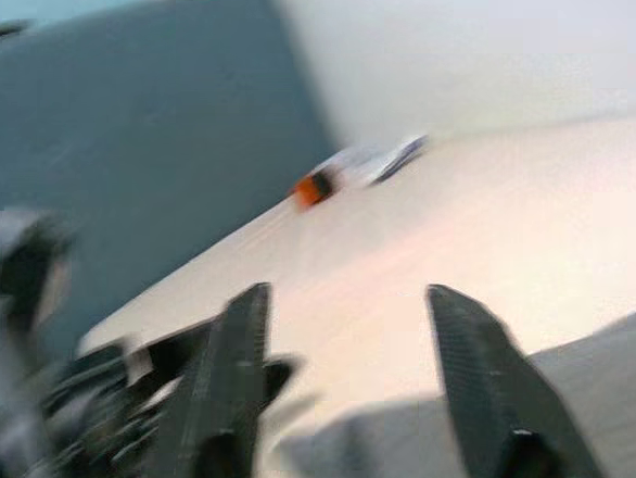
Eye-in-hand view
In this photo, of the spot at pixel (465, 326) and the spot at pixel (53, 21), the one closer to the camera is the spot at pixel (465, 326).
In this image, the depth of the spot at pixel (395, 46) is roughly 89.7 centimetres.
The spot at pixel (473, 360) has a depth from the camera of 8.3 centimetres.
The camera sees the spot at pixel (154, 212) at a depth of 88.6 centimetres.
